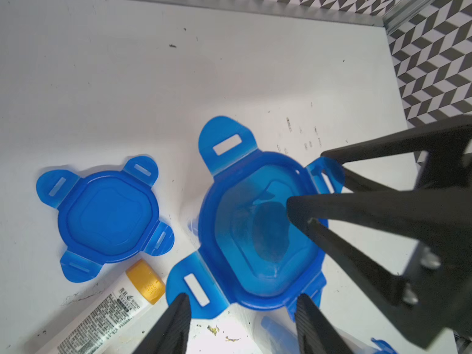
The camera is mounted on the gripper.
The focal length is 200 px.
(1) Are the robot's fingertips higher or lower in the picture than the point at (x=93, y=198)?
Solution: lower
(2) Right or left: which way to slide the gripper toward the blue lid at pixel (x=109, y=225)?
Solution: left
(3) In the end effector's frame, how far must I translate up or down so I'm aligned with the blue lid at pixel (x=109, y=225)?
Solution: down by 44 mm
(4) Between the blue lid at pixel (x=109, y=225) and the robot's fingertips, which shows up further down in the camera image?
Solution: the robot's fingertips
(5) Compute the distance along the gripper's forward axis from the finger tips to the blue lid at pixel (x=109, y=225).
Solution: 107 mm
